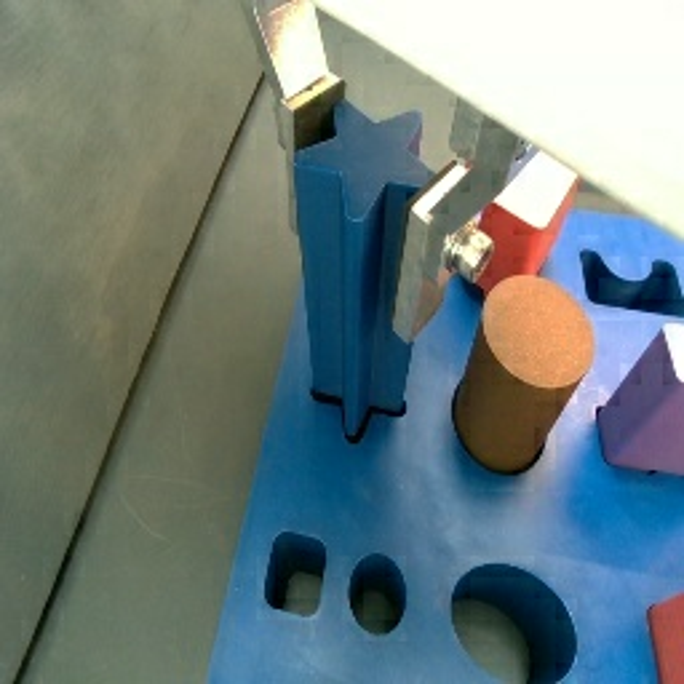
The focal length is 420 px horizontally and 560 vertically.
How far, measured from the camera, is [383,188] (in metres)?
0.124

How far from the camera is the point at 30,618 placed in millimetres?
204

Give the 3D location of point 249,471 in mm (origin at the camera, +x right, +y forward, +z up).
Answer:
(-49, 243, -55)

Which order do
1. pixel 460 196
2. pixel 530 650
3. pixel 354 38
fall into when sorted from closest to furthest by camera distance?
pixel 460 196 → pixel 530 650 → pixel 354 38

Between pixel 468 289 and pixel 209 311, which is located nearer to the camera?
pixel 468 289

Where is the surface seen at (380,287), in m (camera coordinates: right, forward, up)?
(0.016, 0.146, 0.015)

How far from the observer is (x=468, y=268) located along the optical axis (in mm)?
109

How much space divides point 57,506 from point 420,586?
0.191 meters

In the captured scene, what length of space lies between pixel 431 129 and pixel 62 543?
1.199 ft

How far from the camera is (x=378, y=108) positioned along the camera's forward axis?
1.317 feet

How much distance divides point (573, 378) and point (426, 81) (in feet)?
1.133

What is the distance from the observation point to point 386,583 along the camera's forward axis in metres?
0.196

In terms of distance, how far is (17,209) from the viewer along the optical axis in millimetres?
237

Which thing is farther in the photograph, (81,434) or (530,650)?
(81,434)

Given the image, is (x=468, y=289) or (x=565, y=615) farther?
(x=468, y=289)

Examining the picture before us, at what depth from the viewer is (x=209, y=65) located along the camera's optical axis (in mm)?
372

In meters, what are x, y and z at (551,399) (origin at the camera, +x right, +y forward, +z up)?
(0.078, 0.149, -0.015)

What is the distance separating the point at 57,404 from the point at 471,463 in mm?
221

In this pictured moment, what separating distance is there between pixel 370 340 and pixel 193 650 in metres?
0.147

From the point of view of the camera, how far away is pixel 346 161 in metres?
0.128

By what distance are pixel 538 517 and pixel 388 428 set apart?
2.71 inches

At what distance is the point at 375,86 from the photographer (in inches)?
16.47

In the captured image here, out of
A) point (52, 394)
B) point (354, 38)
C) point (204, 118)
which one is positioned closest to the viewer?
point (52, 394)
